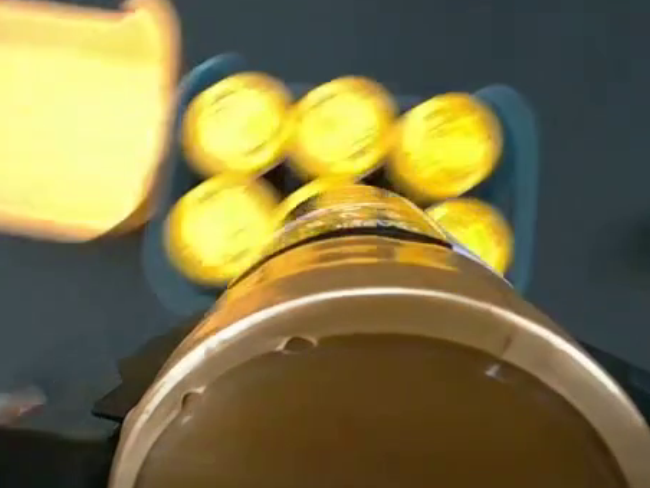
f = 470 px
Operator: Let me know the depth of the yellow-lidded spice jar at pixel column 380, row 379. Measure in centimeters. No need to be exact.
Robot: about 6 centimeters
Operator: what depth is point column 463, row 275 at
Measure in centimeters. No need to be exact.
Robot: about 7 centimeters
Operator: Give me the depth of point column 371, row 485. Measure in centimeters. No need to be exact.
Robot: about 6 centimeters
